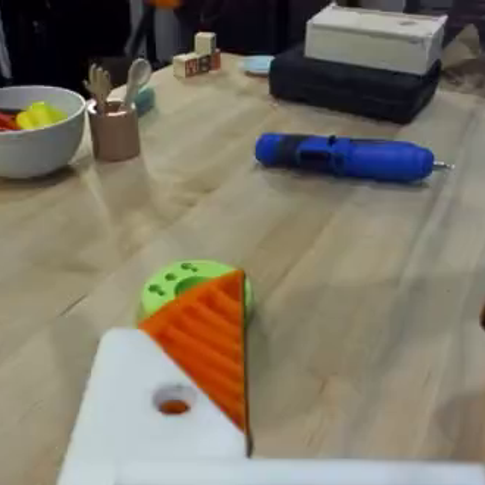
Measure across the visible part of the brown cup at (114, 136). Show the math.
Physical span ≈ 7.2 cm
Endpoints: (110, 100), (117, 161)
Apparent span = √((117 - 110)² + (161 - 100)²) = 61 px
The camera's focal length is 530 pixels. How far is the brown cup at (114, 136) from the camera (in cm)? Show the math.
Depth = focal length × physical span / apparent span = 530 × 7.2 / 61 = 62.6 cm
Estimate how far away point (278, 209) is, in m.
0.571
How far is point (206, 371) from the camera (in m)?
0.148
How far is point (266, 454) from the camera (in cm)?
32.8
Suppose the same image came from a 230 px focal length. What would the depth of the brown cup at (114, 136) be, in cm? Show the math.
Depth = focal length × physical span / apparent span = 230 × 7.2 / 61 = 27.1 cm
